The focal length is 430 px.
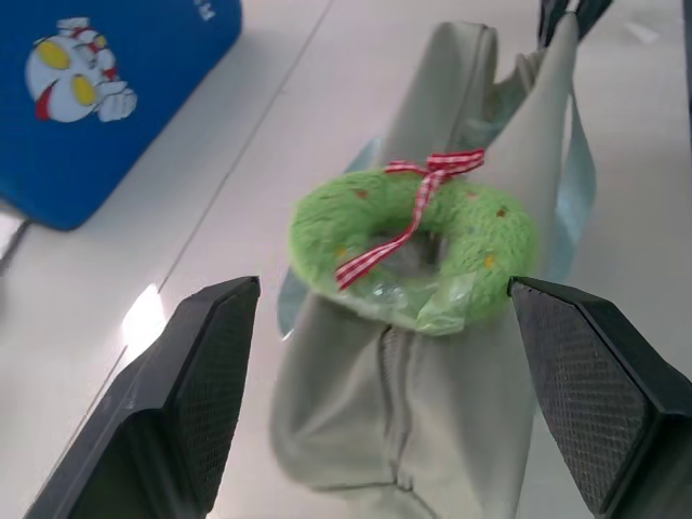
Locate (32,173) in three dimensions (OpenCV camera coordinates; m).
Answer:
(-0.268, -0.074, 0.361)

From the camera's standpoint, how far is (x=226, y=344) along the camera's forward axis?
7.7 centimetres

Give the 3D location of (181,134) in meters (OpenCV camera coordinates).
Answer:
(-0.179, -0.136, 0.460)

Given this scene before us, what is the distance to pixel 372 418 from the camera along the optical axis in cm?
12.8

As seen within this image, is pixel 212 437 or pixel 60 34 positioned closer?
pixel 212 437

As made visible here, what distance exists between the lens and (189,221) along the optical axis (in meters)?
0.391

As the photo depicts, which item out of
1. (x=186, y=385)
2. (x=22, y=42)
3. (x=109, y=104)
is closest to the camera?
(x=186, y=385)

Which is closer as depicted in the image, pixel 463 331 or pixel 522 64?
pixel 463 331

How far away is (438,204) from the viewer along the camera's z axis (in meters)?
0.133

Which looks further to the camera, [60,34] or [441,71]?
[60,34]

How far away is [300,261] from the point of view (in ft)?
0.427

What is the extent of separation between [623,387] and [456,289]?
2.07 inches

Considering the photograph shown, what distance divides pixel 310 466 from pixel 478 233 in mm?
86

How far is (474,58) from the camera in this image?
21.3 centimetres

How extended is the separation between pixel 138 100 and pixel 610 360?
47.7cm

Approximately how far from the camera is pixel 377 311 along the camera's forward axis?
0.120 m

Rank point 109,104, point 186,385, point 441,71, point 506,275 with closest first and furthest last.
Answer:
1. point 186,385
2. point 506,275
3. point 441,71
4. point 109,104

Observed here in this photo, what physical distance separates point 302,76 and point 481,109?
306 mm

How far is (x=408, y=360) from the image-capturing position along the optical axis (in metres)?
0.127

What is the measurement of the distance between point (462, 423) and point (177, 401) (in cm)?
8.4

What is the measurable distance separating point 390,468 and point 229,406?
71 mm

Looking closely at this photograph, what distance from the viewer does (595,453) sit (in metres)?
0.070

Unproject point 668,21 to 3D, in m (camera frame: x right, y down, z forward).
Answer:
(0.295, -0.219, 0.387)
